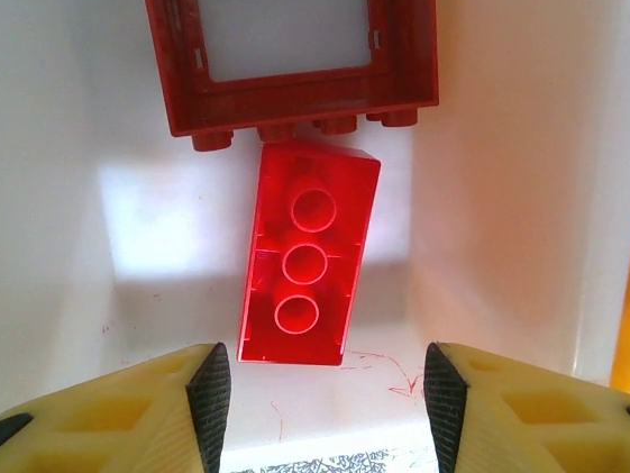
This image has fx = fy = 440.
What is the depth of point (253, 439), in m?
0.17
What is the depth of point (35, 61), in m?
0.12
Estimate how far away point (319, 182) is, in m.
0.12
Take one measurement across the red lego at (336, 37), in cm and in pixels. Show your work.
Physical size ≈ 6.3 cm
Edges: (154, 42), (435, 35)
Apparent size = sqrt((435 - 154)^2 + (42 - 35)^2) = 281 px
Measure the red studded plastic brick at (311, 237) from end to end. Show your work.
Physical size ≈ 6.4 cm
Edges: (296, 363), (322, 146)
Apparent size = sqrt((322 - 296)^2 + (363 - 146)^2) = 219 px
